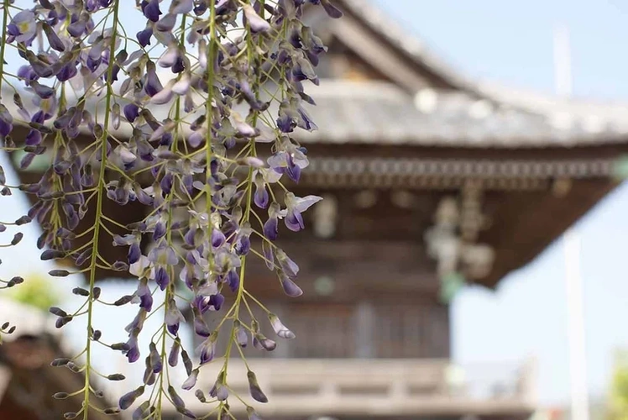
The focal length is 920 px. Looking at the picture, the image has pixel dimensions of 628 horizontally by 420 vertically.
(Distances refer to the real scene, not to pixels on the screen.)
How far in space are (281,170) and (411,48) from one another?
7.00 meters

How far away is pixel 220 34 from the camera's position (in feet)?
3.90

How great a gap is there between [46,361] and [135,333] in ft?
15.8

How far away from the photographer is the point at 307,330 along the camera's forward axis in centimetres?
756

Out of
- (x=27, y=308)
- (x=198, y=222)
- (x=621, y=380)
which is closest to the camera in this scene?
(x=198, y=222)

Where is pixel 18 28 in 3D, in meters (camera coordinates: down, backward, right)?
(-0.26, -1.32, -0.42)

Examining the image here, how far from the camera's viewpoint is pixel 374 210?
24.9 ft

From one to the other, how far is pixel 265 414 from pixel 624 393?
22253 mm

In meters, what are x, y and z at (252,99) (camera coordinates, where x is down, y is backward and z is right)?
(-0.13, -1.12, -0.07)

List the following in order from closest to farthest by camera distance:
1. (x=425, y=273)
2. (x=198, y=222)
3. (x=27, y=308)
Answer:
(x=198, y=222)
(x=27, y=308)
(x=425, y=273)

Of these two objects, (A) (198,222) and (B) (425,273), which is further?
(B) (425,273)

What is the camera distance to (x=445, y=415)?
295 inches

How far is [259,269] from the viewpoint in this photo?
294 inches

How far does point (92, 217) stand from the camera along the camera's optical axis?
7145 mm

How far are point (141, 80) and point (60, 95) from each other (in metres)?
0.22

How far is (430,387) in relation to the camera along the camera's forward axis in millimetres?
7500

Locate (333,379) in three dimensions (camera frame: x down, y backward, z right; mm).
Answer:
(1337, -7305, 156)

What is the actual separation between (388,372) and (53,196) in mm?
6314

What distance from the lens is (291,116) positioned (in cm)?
124

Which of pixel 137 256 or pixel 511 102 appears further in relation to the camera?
pixel 511 102

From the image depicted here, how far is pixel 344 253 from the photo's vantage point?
298 inches

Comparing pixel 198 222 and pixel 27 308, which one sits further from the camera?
pixel 27 308

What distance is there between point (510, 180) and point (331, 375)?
6.78 ft
